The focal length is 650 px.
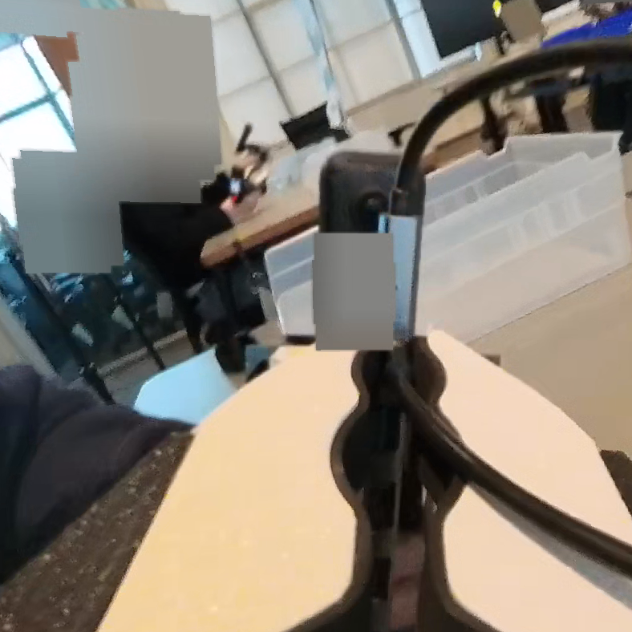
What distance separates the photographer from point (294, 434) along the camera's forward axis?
0.096 meters

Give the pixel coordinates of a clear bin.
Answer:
[535,221]

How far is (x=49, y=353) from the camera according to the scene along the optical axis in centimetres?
447.3

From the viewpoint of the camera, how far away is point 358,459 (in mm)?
102

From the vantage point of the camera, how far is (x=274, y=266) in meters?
0.655

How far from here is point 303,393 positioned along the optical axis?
4.16 inches

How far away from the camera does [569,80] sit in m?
3.262

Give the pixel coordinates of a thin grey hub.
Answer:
[403, 280]

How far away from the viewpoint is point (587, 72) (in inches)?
120.90
